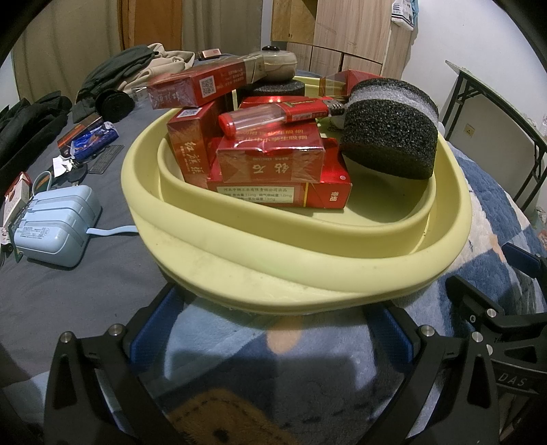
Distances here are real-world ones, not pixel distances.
Q: How far is pixel (136, 113) located from pixel (115, 289)?
A: 11.1 inches
Q: What distance is pixel (195, 227) from the camera at?
A: 2.9 inches
Q: Camera distance of pixel (286, 103)?
A: 4.3 inches
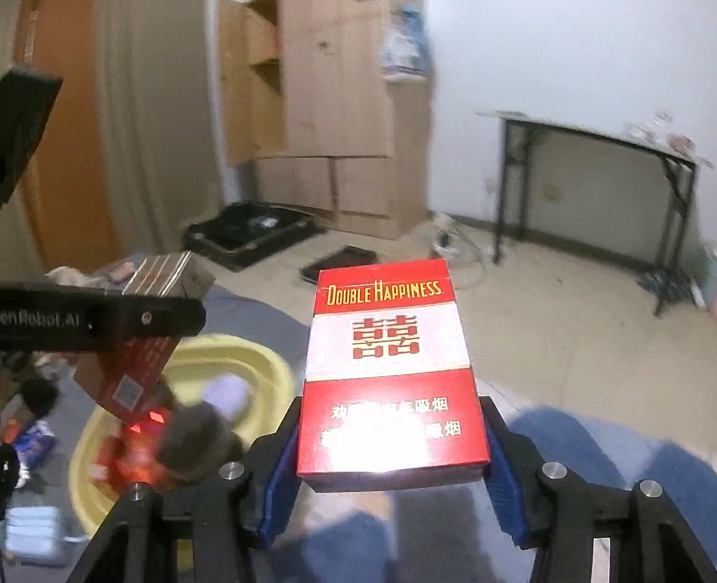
Q: How far is pixel (200, 380) located from pixel (290, 204)?
A: 73.0 inches
Q: What distance is pixel (380, 526) from the camera at?
A: 8.5 inches
Q: Camera distance of pixel (649, 340)?
A: 36.6 inches
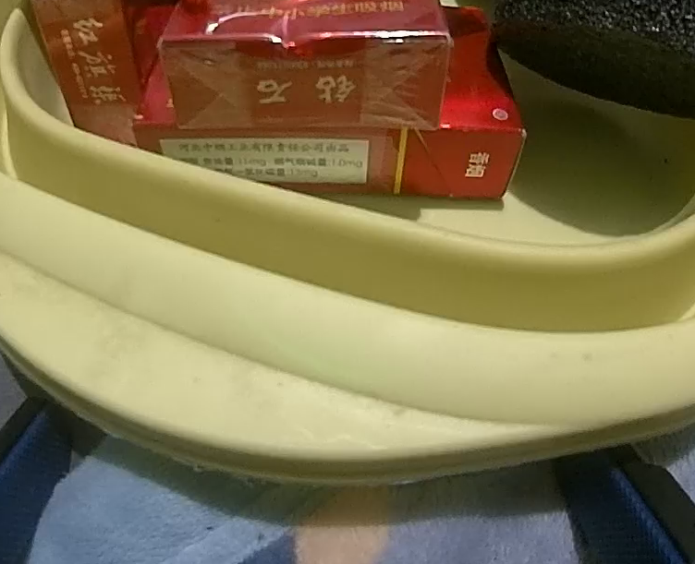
Q: How far is pixel (676, 1) located from pixel (30, 486)?
A: 5.6 inches
Q: What distance is pixel (279, 62) from the camera at?
A: 3.7 inches
Q: Camera distance of pixel (83, 103)?
A: 4.7 inches
